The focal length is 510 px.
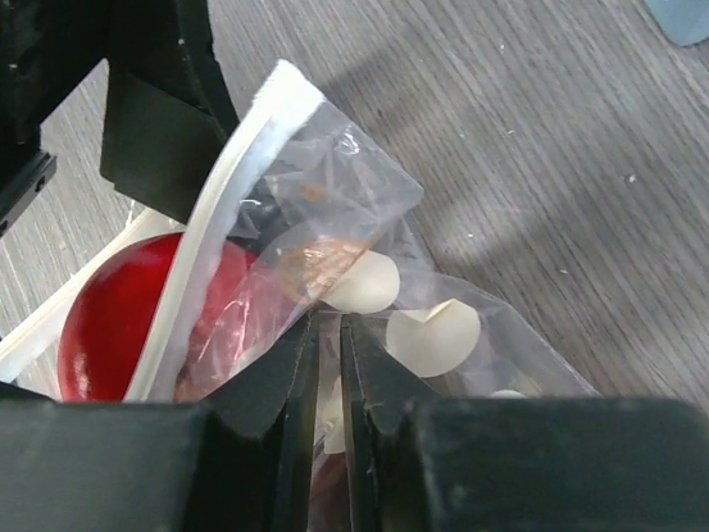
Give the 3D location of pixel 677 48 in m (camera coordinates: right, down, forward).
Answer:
(0.098, -0.066, 0.155)

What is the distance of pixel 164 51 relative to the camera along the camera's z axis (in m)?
0.131

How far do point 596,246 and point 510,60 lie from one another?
0.225 ft

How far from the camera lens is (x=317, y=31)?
0.197 meters

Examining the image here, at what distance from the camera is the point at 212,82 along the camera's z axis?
0.473 ft

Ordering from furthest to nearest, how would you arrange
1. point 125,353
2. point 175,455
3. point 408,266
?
point 408,266 > point 125,353 > point 175,455

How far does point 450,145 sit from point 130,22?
0.109 meters

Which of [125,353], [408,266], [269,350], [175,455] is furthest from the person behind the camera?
[408,266]

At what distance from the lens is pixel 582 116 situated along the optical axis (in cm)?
16.5

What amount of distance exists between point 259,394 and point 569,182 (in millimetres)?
129

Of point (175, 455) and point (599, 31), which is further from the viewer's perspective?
point (599, 31)

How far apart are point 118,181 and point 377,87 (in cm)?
10.0

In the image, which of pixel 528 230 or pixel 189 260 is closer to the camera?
pixel 189 260

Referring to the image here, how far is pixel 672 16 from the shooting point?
0.141 m

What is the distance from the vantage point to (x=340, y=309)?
0.143 meters

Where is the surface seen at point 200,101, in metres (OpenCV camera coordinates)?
(-0.044, -0.047, 0.141)

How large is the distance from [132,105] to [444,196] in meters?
0.107

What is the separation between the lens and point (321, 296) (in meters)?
0.139

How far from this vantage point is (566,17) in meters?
0.165

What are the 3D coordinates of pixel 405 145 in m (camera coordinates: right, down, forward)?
(0.019, -0.044, 0.186)

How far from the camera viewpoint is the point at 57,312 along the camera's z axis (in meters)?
0.252

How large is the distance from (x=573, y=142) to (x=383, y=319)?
0.282ft

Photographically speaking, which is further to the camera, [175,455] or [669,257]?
[669,257]
